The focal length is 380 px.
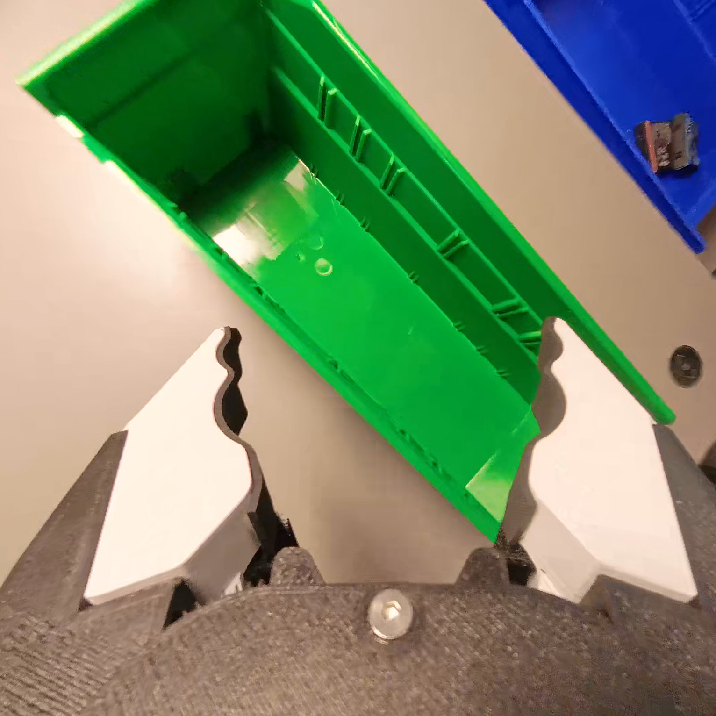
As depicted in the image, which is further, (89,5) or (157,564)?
(89,5)

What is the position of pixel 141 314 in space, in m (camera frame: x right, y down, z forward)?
(-0.126, -0.026, 0.236)

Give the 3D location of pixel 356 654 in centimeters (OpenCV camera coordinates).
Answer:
(0.0, 3.7, 4.7)

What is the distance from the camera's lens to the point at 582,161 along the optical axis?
27.7cm

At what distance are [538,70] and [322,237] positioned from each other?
8.32 inches

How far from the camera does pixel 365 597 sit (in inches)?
2.04

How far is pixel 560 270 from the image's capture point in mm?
274

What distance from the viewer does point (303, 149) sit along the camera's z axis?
0.777 feet

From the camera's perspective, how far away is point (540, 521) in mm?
64

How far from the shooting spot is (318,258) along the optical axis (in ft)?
0.817

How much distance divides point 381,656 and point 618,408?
0.075 metres

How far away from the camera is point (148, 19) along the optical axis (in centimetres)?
14.7

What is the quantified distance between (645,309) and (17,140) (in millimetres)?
431

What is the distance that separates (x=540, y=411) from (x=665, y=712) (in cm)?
6.9

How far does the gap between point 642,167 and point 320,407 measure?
1.013ft

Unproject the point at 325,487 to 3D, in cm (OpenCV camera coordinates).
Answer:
(-1.9, 8.5, 24.9)

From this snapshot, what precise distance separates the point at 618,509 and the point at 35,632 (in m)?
0.092

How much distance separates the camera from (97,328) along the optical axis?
0.233 m

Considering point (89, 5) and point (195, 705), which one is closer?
point (195, 705)

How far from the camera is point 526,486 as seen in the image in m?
0.069
